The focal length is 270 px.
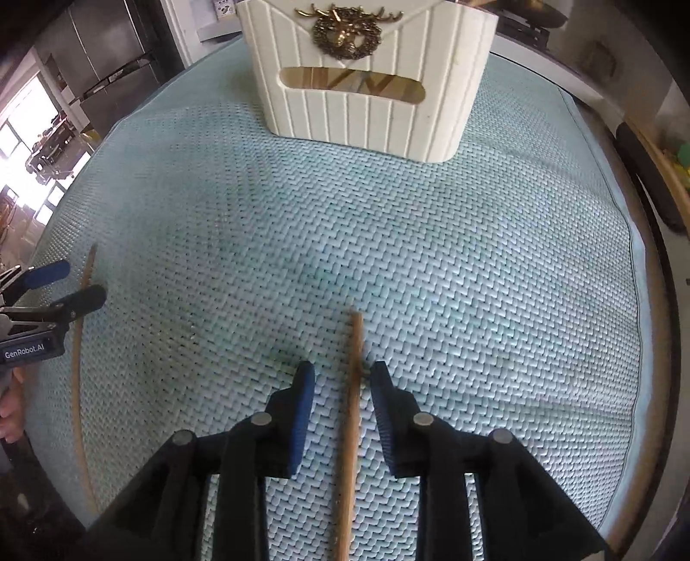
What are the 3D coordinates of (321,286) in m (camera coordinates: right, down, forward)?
(-0.010, -0.006, 0.137)

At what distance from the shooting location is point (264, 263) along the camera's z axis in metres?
0.143

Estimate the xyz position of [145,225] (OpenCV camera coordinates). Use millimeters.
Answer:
(-155, -58, 163)

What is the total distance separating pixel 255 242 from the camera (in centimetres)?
14.8

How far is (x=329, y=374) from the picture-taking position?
0.123m

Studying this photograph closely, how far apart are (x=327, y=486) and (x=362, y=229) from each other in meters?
0.138

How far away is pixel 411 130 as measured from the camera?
133 millimetres

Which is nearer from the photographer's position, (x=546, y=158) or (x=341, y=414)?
(x=341, y=414)

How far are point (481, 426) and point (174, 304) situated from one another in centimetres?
18.5

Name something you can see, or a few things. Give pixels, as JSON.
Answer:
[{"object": "wooden board", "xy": [664, 173]}, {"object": "cream utensil holder", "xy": [367, 86]}]

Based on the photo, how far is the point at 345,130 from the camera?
0.149 m

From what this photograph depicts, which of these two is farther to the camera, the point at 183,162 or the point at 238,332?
the point at 183,162

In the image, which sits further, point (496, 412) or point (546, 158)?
point (546, 158)

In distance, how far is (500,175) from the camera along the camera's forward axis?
16.3cm

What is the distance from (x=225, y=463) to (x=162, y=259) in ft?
0.487

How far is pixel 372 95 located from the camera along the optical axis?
0.123m

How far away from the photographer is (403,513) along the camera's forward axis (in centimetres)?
9.7

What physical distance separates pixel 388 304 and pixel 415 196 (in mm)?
76
